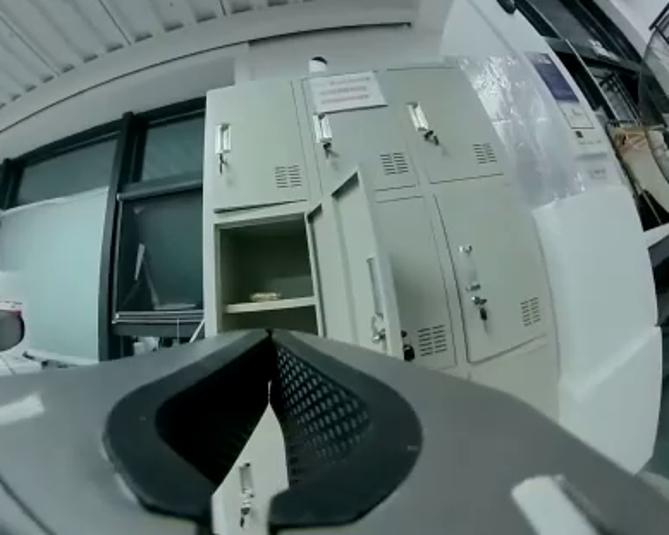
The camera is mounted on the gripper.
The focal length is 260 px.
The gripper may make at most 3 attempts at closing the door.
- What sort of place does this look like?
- It looks like an indoor workspace or storage area with a ribbed white ceiling.
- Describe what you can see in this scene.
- A pale metal locker cabinet stands against a wall, with one compartment open and keys hanging from several locks. A dark-framed window is to the left and white wrapped or sheet-like material is to the right. The gripper's dark jaws fill the bottom of the view.
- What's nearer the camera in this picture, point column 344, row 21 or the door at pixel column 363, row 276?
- the door at pixel column 363, row 276
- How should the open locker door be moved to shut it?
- Push it gently by its edge.
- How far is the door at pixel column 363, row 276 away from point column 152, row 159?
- about 186.2 centimetres
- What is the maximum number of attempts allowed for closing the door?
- At most 3 attempts are allowed.
